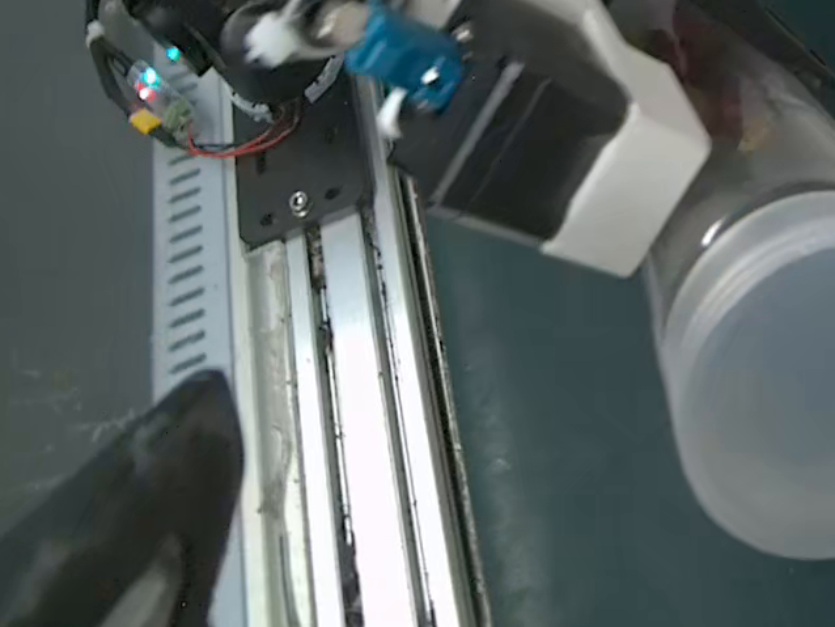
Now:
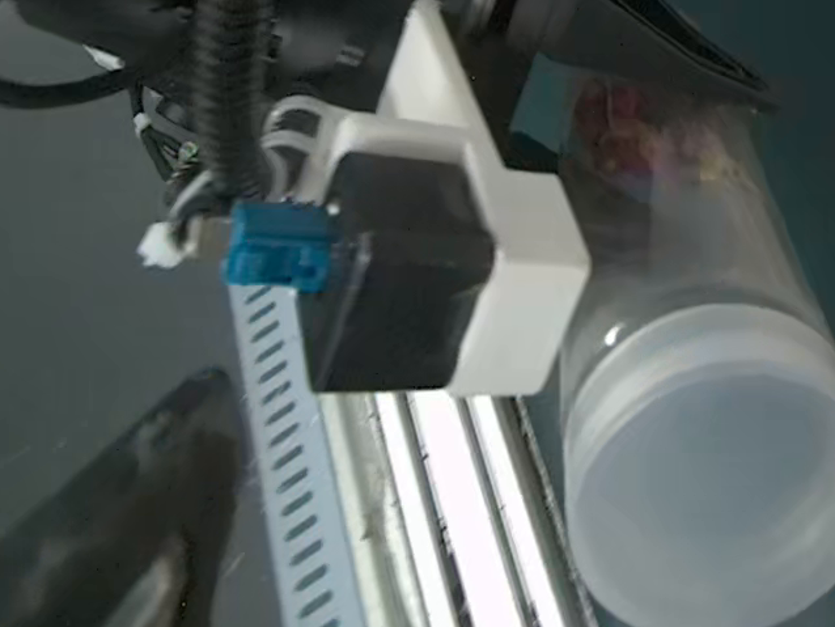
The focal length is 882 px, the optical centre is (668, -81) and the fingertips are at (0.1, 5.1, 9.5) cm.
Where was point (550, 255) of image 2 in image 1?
[675, 125]
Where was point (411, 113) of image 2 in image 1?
out of view
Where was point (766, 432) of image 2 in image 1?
out of view
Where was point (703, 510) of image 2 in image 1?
[808, 409]
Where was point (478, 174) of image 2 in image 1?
[600, 38]
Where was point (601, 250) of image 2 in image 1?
[714, 141]
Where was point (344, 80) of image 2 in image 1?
out of view
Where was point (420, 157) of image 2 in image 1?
[544, 9]
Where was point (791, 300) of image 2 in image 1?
out of view
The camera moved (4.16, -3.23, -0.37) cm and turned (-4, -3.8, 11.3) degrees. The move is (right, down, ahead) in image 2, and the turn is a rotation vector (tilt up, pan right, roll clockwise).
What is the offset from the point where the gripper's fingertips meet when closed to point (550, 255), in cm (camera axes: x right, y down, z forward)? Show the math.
Match in image 1: (675, 125)
Lens distortion: small
Corrected for the turn = (675, 125) rotated by (4, 3.8, -11.3) degrees = (767, 51)
Parallax in x = 767 − 550 = 217 px
Pixels from centre = 767 − 668 = 99 px
Depth = (focal length × move right − pixels from centre × move ahead) / parallax = (882 × 4.16 − 99 × (-0.37)) / 217 = (3669.12 − (-36.63)) / 217 = 3705.75 / 217 = 17.1 cm
Right of the camera ≈ -2.3 cm
Down from the camera ≈ 6.1 cm
Offset = (right, down, depth) − fingertips = (-2.3, 6.1, 17.1) − (0.1, 5.1, 9.5) = (-2.4, 1.0, 7.6) cm
Would the fingertips close on that exact spot? no
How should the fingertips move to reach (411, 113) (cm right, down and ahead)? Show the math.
Match in image 1: out of view, so can't triangulate
Estimated depth ≈ 20.9 cm
Right of the camera ≈ -6.1 cm
Down from the camera ≈ 4.3 cm
Offset = (right, down, depth) − fingertips = (-6.1, 4.3, 20.9) − (0.1, 5.1, 9.5) = (-6.2, -0.8, 11.4) cm
Would the fingertips close on that exact spot? no
